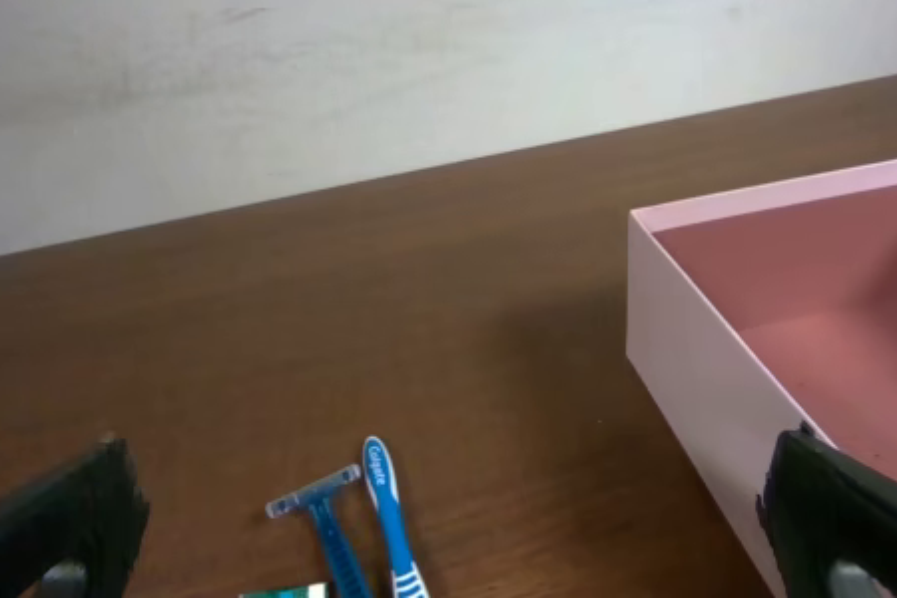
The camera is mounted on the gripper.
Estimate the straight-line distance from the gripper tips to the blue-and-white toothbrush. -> 216 mm
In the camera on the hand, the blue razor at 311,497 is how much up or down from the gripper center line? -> 164 mm down
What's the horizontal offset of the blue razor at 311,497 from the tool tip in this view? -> 66 mm to the left
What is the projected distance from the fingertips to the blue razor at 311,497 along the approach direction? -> 143 mm
